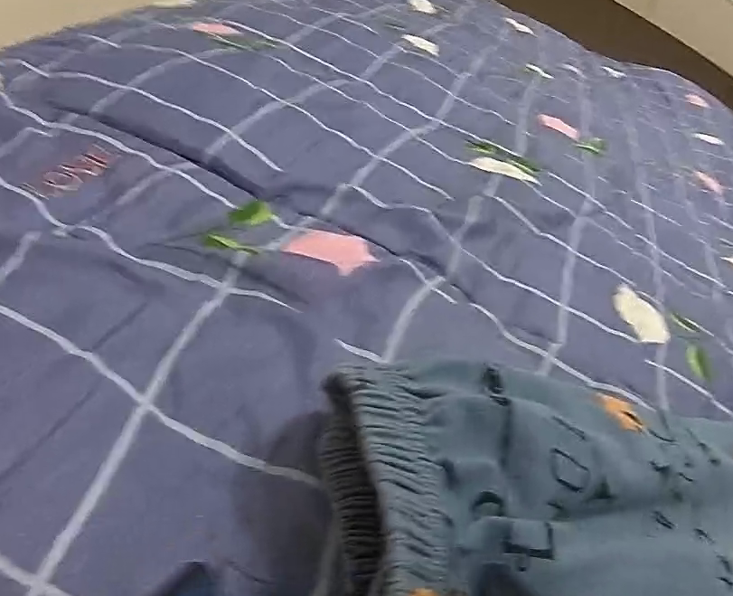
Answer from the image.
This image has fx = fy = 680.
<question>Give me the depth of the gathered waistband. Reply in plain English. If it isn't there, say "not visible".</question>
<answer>The depth is 0.168 m.</answer>
